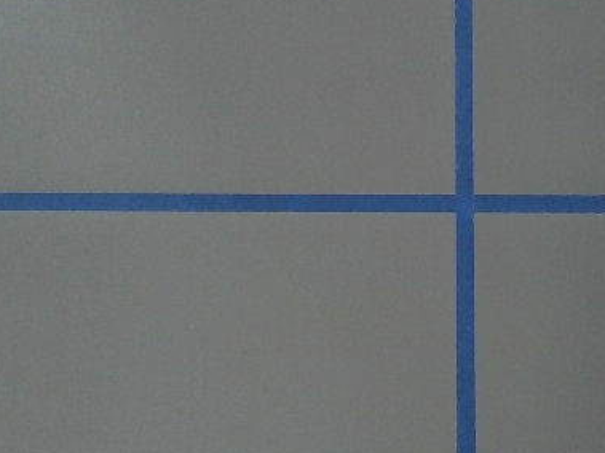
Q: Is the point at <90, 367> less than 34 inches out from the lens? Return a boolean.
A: true
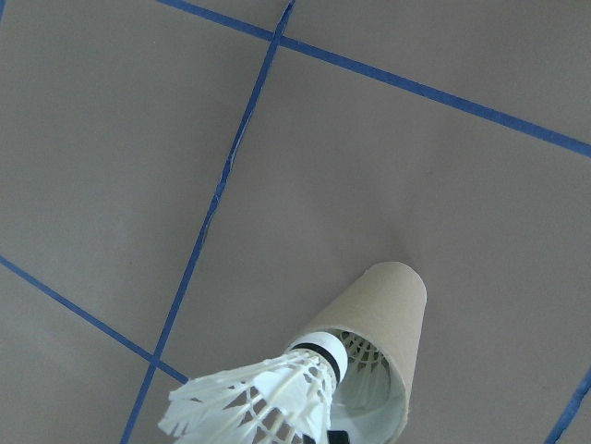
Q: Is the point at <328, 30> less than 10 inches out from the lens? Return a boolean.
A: false
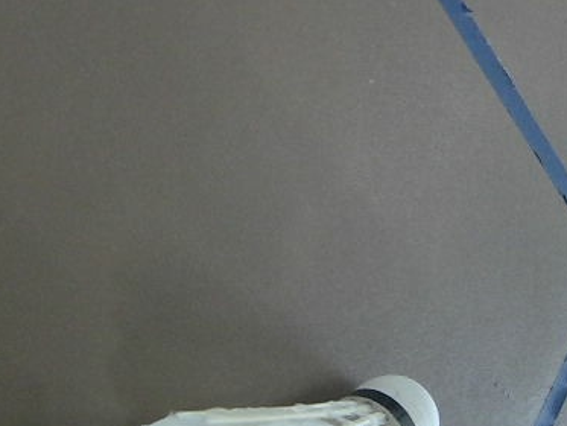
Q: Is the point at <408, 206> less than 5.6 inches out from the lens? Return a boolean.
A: false
